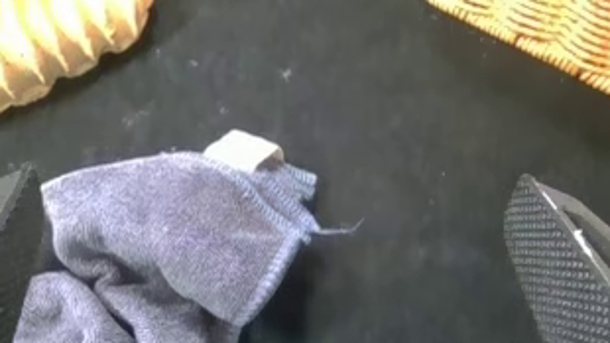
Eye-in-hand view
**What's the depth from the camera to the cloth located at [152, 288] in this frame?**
24.5 centimeters

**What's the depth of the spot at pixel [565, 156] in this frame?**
28.4 centimeters

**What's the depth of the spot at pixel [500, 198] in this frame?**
27.8 centimeters

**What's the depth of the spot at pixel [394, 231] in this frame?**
27.7 centimeters

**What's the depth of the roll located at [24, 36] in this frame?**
32.4 centimeters

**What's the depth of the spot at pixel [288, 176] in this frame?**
27.7 centimeters

